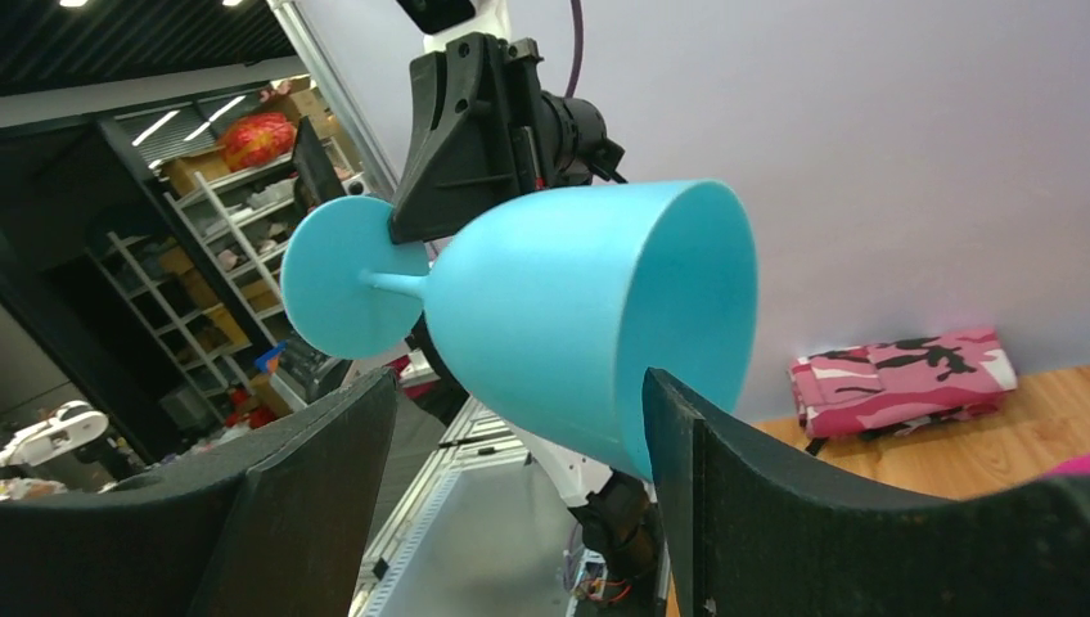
Input: How wide is the pink patterned cloth seen at (899, 386), for grasping purposes in millimeters?
Output: 120 mm
Input: Tell me how far into the scene the pink patterned cloth seen at (899, 386) sits, measured from the camera. Use millimeters.
Output: 689 mm
